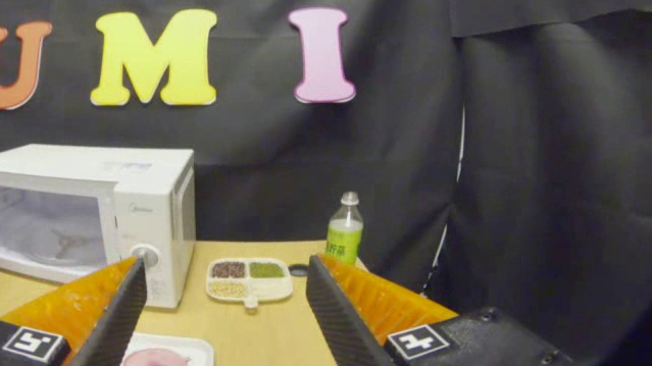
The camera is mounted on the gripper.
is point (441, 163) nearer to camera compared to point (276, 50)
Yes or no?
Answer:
no
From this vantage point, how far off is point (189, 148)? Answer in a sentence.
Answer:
The image puts point (189, 148) at a depth of 31 inches.
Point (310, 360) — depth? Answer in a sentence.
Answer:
Seen from the camera, point (310, 360) lies at a depth of 17 inches.
